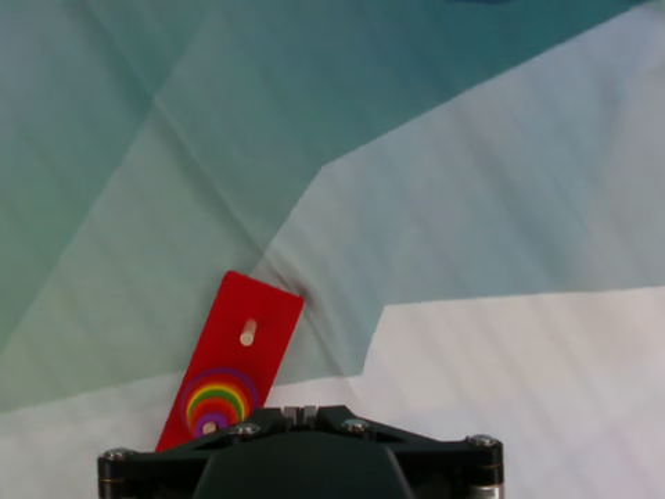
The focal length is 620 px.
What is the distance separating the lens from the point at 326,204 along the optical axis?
0.442m

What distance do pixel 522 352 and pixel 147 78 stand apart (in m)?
0.328

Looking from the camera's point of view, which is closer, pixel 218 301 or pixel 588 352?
pixel 218 301

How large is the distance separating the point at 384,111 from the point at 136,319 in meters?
0.228

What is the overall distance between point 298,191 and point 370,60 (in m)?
0.105

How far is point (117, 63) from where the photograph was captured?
43.0cm

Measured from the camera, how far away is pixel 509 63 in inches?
17.68

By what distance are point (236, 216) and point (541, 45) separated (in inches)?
9.68

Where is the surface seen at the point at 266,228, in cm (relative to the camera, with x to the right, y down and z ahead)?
(-4.6, -1.5, 43.9)

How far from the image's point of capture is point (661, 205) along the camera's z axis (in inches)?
18.12

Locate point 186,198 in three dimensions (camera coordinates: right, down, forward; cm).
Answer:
(-10.3, -3.5, 43.5)

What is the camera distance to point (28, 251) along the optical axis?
42.9 cm

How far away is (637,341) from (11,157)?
0.462 m

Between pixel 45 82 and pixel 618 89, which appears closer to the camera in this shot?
pixel 45 82

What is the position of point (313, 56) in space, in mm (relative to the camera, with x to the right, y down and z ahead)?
(-13, -135, 439)

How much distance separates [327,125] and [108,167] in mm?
156

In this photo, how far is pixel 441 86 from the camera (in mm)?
446

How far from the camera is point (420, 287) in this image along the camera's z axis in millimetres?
449

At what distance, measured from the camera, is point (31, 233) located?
1.407ft

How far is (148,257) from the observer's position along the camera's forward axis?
0.435m
